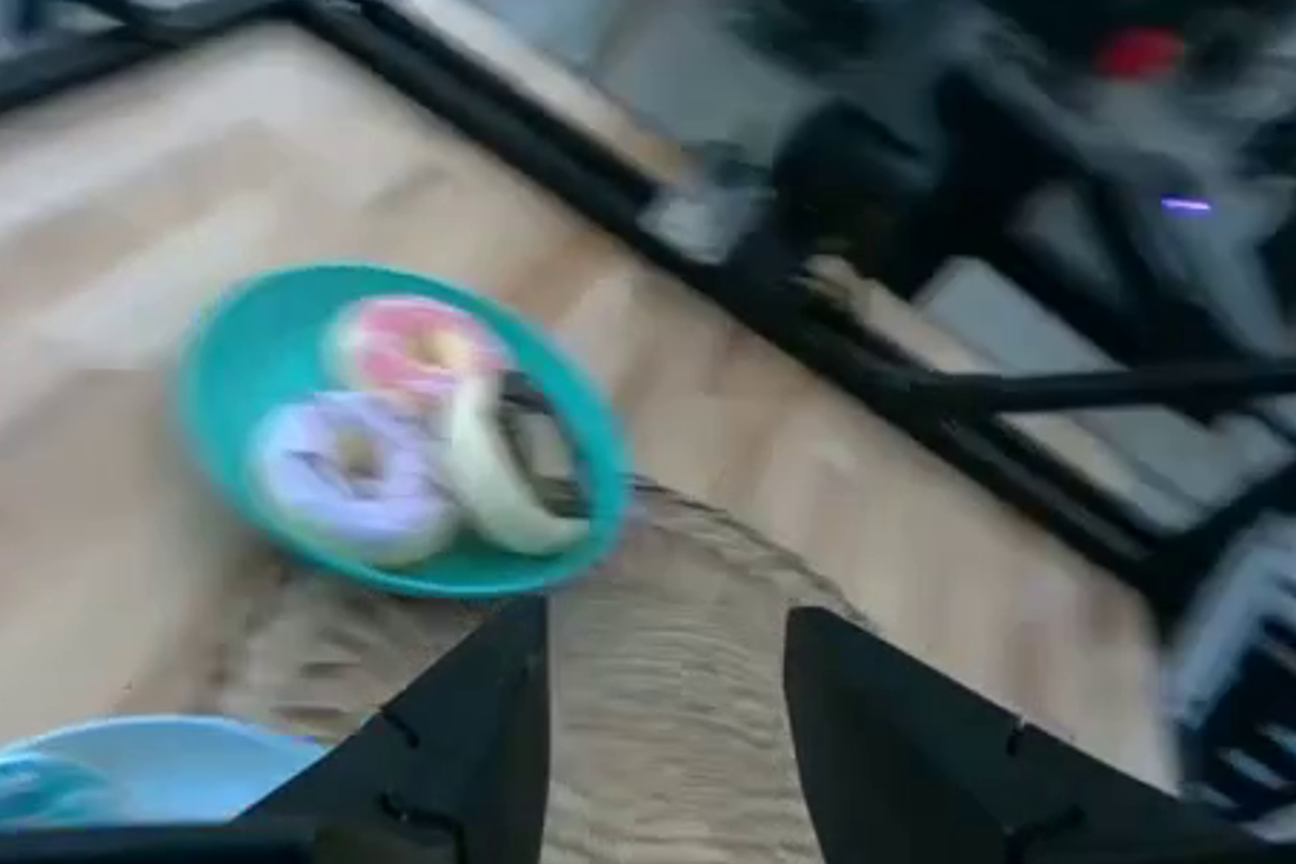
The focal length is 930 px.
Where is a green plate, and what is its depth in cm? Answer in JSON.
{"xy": [247, 373], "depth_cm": 39.1}
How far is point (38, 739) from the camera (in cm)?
26.7
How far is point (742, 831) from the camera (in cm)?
37.6
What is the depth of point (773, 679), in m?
0.437
